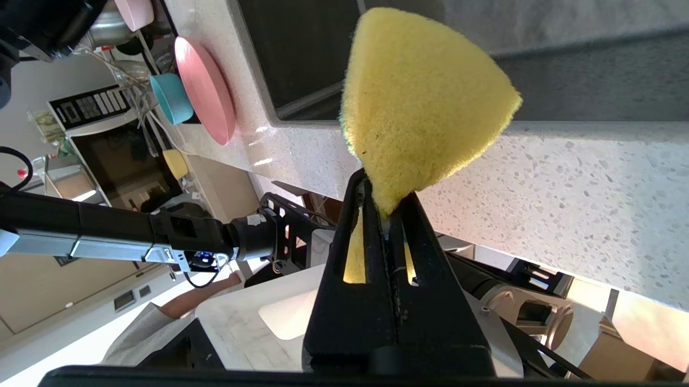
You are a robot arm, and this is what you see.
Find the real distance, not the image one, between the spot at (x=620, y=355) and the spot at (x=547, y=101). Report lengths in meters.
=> It's about 1.298 m.
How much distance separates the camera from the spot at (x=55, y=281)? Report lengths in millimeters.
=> About 3639 mm.
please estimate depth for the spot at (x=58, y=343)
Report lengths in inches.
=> Roughly 132.3 in from the viewpoint.
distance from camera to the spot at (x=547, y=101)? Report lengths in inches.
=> It's 10.0 in away.
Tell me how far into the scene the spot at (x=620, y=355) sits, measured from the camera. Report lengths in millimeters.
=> Estimated at 1125 mm.
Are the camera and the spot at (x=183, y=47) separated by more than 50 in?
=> No
